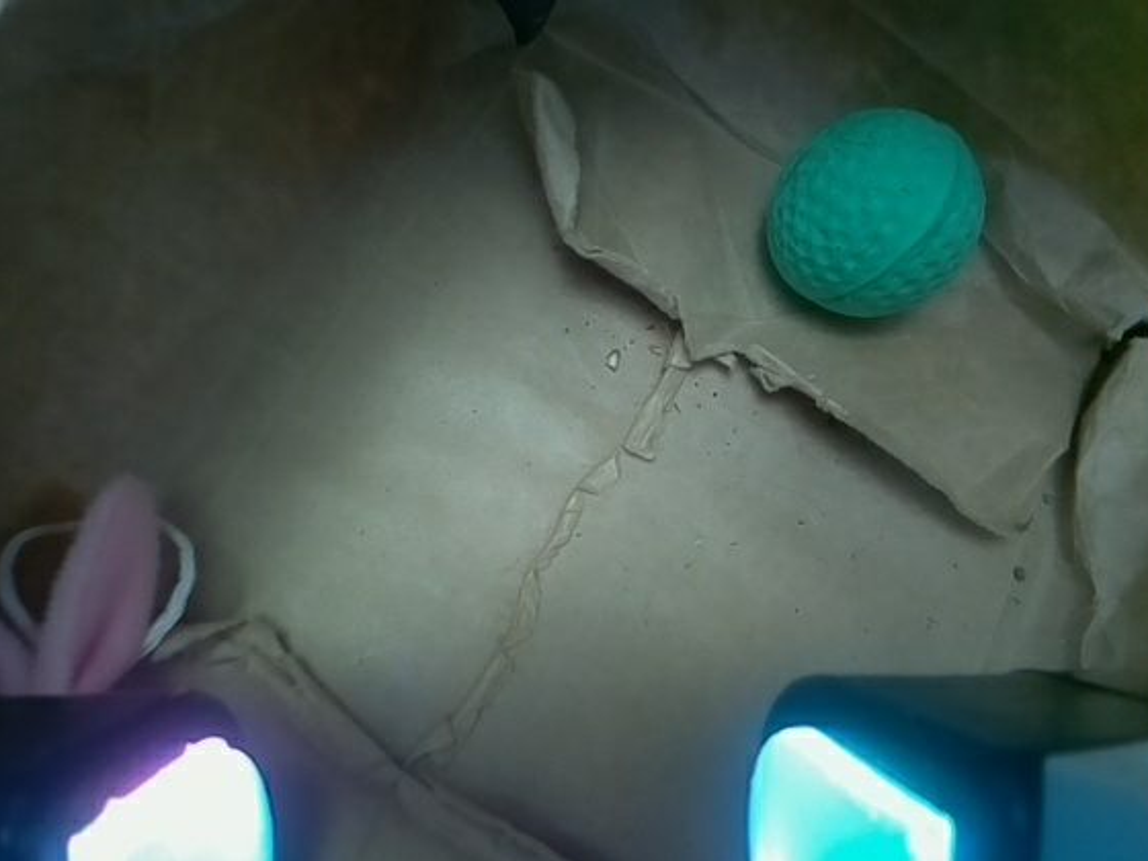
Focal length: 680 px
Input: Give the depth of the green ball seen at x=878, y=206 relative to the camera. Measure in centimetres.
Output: 12.3 cm
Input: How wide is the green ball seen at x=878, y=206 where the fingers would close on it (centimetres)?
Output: 4.0 cm
